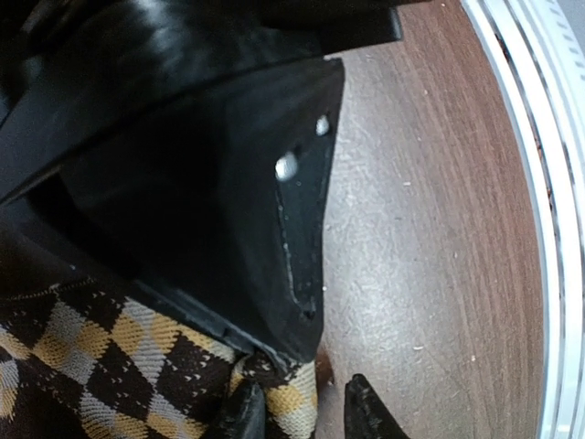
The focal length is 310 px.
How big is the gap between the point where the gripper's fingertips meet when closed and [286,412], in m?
0.01

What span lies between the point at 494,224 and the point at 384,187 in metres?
0.06

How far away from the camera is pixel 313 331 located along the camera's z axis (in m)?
0.08

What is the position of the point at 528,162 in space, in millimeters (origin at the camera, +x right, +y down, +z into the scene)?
(116, -34, 125)

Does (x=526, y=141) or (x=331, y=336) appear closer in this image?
(x=331, y=336)

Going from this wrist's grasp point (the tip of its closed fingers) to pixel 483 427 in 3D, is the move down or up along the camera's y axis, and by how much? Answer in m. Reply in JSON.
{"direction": "down", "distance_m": 0.051}

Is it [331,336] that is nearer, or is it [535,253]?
[331,336]

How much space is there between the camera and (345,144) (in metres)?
0.11

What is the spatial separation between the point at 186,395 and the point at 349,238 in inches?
3.06

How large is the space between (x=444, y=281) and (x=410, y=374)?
0.132 ft

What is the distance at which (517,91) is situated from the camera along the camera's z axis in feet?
0.41

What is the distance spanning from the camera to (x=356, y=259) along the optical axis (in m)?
0.11

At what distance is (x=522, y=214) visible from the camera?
0.12 m

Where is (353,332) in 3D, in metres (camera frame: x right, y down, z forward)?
(0.019, 0.037, 0.105)

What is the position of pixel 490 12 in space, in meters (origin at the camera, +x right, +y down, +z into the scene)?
(0.111, -0.126, 0.126)

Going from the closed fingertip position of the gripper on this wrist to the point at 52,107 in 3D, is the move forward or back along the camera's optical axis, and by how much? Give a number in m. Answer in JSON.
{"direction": "back", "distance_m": 0.069}

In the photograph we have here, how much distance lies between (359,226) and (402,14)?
0.10 meters

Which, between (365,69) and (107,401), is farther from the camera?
(365,69)

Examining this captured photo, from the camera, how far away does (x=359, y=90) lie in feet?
0.35

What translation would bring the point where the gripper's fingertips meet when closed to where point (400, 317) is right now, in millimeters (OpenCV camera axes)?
(37, -19, 16)

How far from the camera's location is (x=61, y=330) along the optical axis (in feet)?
0.26

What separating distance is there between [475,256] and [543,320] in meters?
0.07

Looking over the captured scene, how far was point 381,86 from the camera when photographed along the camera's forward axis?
0.360 feet

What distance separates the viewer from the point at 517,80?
0.414ft

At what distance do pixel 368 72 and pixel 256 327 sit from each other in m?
0.10
